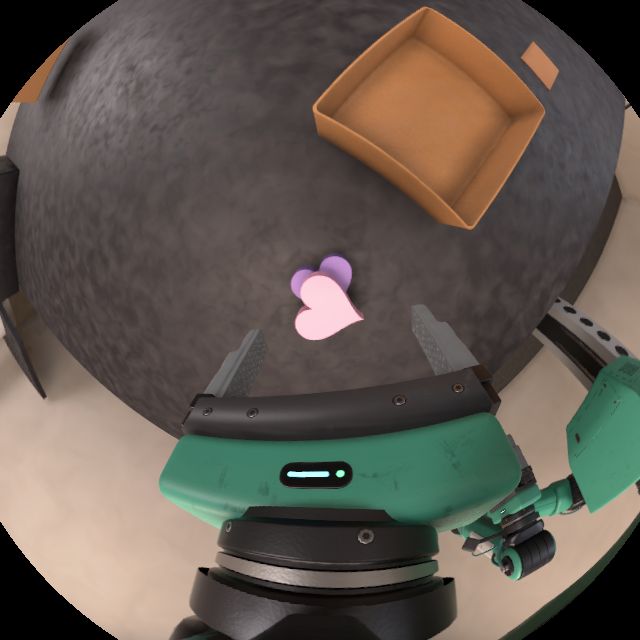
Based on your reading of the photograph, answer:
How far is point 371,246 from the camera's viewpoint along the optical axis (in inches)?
12.26

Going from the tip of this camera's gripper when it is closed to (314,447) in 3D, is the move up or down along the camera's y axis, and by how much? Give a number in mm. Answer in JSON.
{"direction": "down", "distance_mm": 29}

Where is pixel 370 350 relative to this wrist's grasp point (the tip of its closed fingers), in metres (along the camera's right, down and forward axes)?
(0.078, 0.047, 0.230)

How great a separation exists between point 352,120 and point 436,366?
12.46 inches

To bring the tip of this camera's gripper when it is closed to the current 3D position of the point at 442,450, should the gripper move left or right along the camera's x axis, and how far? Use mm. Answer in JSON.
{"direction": "right", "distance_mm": 20}

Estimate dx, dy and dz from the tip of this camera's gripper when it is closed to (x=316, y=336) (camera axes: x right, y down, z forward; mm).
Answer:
(-17, 18, 171)

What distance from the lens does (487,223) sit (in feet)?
0.899

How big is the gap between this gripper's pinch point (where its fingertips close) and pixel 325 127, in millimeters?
224

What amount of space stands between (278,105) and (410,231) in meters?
0.270

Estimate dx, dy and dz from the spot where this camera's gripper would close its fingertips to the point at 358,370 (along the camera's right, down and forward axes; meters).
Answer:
(0.060, 0.088, 0.252)

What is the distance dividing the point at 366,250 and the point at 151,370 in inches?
22.56

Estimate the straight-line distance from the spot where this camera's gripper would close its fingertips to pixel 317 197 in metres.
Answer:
0.213

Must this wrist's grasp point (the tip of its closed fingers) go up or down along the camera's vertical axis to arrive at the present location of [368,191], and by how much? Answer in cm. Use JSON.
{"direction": "up", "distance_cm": 18.4}

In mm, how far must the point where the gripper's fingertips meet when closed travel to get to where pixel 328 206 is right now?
206

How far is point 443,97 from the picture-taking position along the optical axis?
0.184 metres

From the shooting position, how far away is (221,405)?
8.0 centimetres

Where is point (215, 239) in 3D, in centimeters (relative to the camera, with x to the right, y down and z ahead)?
(-16.3, -12.6, 31.6)

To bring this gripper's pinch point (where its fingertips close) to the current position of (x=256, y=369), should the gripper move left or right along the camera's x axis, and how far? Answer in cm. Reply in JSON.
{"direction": "left", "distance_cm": 5.5}

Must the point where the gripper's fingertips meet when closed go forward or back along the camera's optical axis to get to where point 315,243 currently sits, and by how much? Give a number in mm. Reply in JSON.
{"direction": "forward", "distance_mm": 150}

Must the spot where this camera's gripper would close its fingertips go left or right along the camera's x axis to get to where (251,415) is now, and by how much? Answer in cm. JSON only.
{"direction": "left", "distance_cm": 3.6}
